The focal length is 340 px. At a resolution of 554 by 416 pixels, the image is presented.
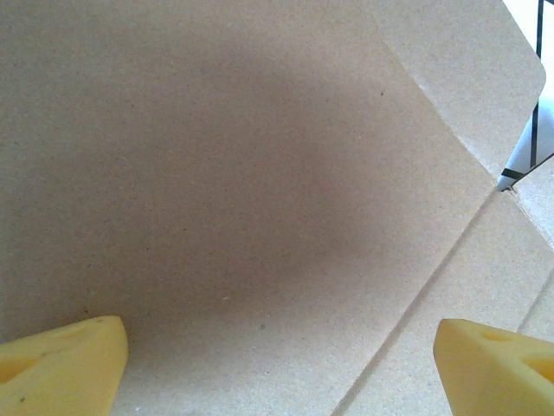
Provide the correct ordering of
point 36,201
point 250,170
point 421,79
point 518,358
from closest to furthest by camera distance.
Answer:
point 518,358 < point 36,201 < point 250,170 < point 421,79

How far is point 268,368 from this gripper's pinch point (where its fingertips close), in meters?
0.025

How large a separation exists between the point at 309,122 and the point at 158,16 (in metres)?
0.060

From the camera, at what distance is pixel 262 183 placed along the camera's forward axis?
0.116 m

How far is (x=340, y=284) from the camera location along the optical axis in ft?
0.403

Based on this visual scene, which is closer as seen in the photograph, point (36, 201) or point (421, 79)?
point (36, 201)

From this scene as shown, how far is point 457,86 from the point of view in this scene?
0.150m

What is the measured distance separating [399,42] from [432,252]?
0.087 meters

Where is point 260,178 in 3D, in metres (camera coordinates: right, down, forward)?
(-0.005, -0.011, 0.116)

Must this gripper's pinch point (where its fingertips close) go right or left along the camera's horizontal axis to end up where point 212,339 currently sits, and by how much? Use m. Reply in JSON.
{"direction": "left", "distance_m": 0.021}

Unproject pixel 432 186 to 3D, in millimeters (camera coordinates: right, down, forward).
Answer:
(65, -10, 141)

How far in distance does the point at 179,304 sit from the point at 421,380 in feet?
0.321

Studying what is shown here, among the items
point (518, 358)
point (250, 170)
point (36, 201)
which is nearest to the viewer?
point (518, 358)

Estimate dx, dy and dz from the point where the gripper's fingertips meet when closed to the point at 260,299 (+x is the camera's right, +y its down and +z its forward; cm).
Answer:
(-0.6, -0.5, 1.9)

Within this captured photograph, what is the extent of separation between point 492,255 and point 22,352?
169mm

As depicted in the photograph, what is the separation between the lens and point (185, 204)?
0.107 meters

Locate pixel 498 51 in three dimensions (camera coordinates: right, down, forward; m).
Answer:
(0.106, -0.075, 0.161)

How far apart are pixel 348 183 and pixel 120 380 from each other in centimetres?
9.7

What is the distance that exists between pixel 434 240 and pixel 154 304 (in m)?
0.109

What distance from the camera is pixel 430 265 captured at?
0.451ft

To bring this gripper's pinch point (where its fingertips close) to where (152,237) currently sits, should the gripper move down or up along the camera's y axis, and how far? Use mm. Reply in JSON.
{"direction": "up", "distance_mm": 26}

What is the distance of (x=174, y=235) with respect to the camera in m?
0.105

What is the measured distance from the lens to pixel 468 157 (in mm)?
149

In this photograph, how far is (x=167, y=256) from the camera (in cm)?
10.4

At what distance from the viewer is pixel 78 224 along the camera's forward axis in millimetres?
96

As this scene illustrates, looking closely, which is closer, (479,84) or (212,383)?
(212,383)
